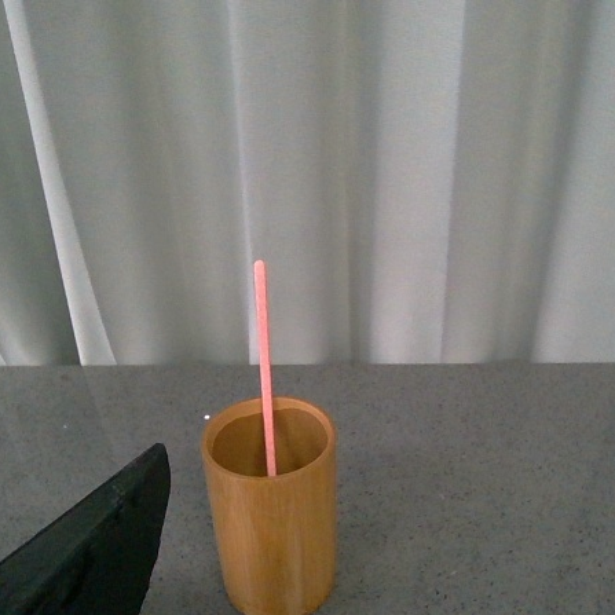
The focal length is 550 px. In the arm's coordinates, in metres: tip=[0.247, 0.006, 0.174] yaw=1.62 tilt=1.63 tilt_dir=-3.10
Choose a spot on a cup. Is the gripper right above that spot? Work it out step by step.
Cup: pixel (273, 522)
Spot straight below the gripper: below the picture
Gap right in the picture ~ -0.051 m
Gap up in the picture ~ 0.159 m
Picture right, in the arm's axes = (cos(yaw), sin(yaw)) = (cos(1.62), sin(1.62)) = (-0.049, 0.999)
Picture up, in the arm's axes = (-sin(yaw), cos(yaw)) = (-0.999, -0.049)
Move = gap right * picture right + gap up * picture up = -0.051 * (-0.049, 0.999) + 0.159 * (-0.999, -0.049) = (-0.156, -0.059) m
New position = tip + move = (0.247, 0.006) + (-0.156, -0.059) = (0.091, -0.053) m
Distance to move = sqrt((-0.156)**2 + (-0.059)**2) = 0.167 m
Lined up (within 0.02 m)? 0.167 >= 0.02, so no
